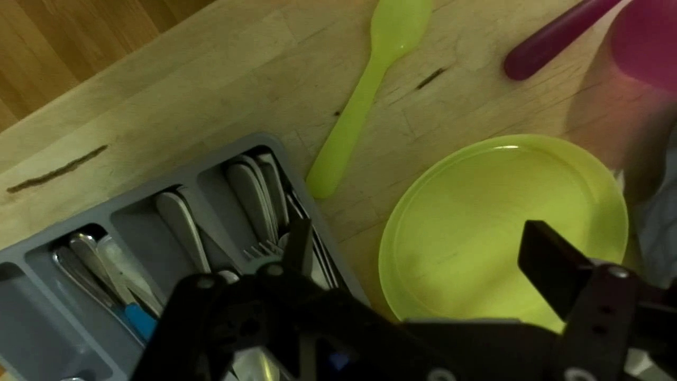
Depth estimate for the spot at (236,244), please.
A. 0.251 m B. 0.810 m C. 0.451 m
A.
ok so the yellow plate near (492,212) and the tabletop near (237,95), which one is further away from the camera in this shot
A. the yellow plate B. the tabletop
A.
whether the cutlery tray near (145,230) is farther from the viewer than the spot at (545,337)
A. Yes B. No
A.
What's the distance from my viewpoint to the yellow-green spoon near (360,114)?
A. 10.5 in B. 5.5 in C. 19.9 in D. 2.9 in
A.
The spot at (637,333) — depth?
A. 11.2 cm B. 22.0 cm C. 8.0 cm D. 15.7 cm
A.
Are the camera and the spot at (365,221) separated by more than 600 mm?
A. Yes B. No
B.
